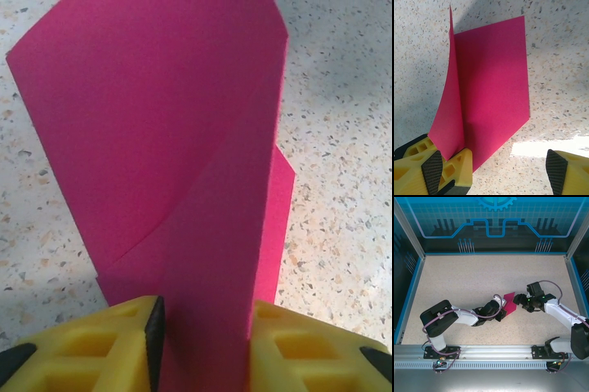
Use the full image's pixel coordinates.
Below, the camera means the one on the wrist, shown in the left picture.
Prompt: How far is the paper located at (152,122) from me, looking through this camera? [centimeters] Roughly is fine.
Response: Around 11 centimeters.

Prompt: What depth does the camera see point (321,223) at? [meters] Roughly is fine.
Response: Around 0.14 meters.

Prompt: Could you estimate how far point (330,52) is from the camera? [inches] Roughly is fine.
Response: Around 7 inches.

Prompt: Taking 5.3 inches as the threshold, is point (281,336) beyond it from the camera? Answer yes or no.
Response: No.

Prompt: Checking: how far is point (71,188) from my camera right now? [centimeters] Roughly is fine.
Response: Around 12 centimeters.

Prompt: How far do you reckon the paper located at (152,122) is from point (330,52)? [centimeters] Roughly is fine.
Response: Around 14 centimeters.

